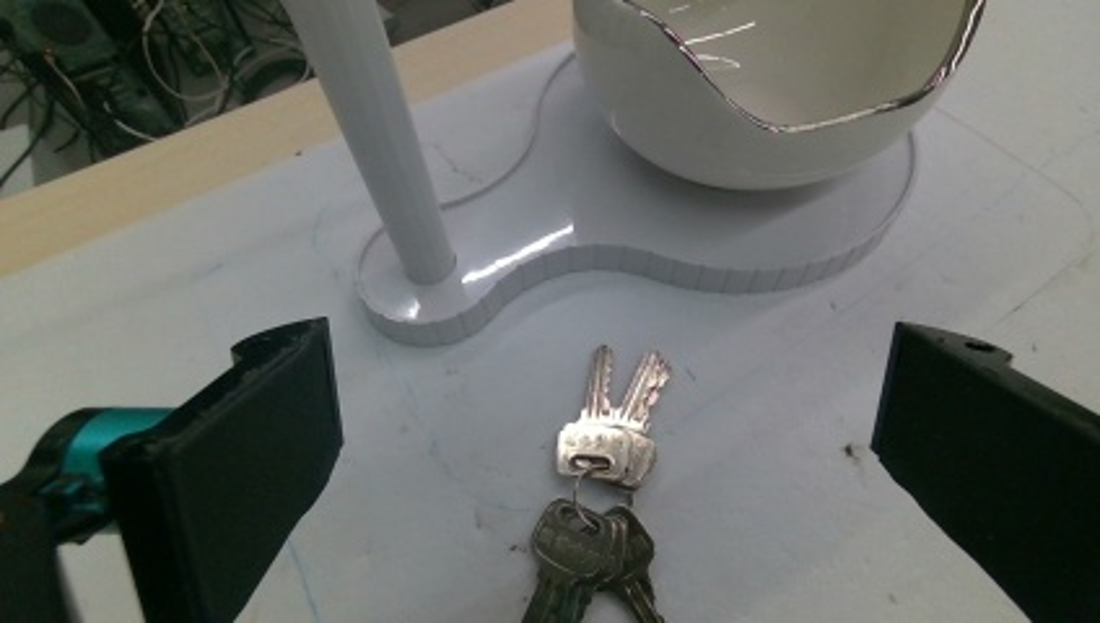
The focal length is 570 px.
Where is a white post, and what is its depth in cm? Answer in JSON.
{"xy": [338, 29], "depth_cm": 13.1}
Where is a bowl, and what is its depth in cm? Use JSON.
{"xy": [758, 92], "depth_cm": 25.5}
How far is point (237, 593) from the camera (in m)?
0.061
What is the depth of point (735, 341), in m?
0.212
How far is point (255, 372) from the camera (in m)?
0.068
